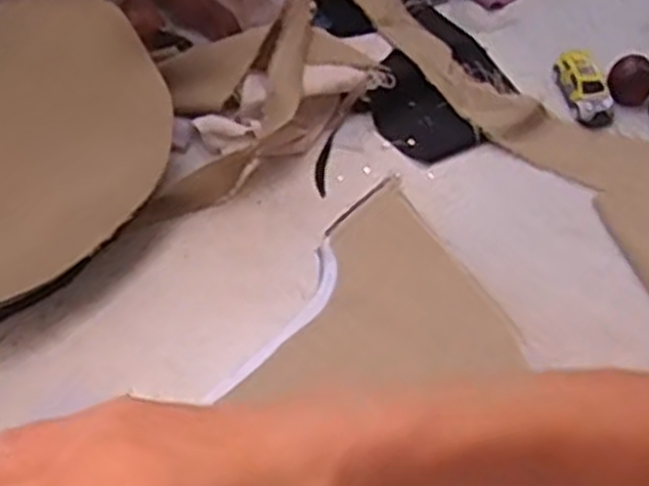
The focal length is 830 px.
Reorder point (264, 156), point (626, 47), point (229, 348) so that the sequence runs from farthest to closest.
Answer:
point (626, 47) → point (264, 156) → point (229, 348)

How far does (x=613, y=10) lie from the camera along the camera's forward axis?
684 millimetres

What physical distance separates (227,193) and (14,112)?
14.2 cm

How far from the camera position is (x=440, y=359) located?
42.6 centimetres

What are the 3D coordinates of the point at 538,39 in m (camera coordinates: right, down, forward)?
(0.173, -0.161, 0.670)

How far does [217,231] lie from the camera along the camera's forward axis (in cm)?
56.7

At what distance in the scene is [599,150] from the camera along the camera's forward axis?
0.604m

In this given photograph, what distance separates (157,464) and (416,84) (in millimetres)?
447

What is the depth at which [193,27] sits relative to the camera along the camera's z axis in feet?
2.129

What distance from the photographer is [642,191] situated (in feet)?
1.905

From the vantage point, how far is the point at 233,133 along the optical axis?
0.593m

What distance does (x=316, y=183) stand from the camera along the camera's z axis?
1.933ft

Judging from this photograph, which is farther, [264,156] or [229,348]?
[264,156]

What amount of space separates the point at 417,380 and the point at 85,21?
1.134 ft

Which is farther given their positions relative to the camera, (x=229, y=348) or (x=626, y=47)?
(x=626, y=47)

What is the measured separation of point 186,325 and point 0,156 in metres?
0.154

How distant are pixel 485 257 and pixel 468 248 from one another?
0.014 m

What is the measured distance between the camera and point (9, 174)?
20.77 inches

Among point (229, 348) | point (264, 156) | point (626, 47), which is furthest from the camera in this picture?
point (626, 47)

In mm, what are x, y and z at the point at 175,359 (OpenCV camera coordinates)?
(-92, 74, 517)

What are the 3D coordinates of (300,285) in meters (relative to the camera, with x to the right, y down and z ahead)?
(-0.015, 0.029, 0.536)

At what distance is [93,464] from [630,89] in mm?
519
